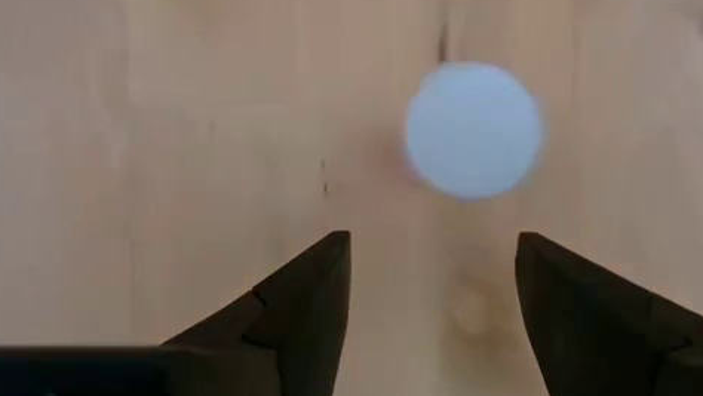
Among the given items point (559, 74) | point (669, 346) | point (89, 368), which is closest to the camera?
point (89, 368)

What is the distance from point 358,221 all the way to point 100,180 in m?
0.082

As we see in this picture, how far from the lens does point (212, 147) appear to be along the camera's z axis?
15.6 centimetres

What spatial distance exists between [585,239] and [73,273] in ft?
0.534

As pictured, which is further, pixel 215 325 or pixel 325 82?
pixel 325 82

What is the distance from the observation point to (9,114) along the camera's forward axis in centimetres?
15.4

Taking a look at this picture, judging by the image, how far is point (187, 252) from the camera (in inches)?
6.20

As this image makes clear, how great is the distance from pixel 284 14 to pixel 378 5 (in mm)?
30

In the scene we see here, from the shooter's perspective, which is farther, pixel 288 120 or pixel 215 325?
pixel 288 120

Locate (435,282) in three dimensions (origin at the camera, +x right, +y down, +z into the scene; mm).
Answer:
(27, 27, 156)

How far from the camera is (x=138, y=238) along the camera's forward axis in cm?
15.7

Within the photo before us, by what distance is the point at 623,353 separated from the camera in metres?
0.063

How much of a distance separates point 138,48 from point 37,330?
9.3 cm

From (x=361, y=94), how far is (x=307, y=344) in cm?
9.3

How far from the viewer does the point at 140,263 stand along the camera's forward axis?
0.515ft

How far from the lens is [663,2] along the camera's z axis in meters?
0.148

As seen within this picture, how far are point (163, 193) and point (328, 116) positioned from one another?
58 mm

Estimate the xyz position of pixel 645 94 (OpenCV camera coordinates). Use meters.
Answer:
(0.097, -0.034, 0.149)

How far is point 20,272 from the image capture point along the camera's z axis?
0.156m

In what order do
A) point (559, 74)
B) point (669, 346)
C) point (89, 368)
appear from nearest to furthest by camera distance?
1. point (89, 368)
2. point (669, 346)
3. point (559, 74)

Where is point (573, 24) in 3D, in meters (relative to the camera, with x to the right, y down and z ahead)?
(0.072, -0.056, 0.148)

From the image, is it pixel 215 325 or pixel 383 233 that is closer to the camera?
pixel 215 325

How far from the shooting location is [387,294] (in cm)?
15.7
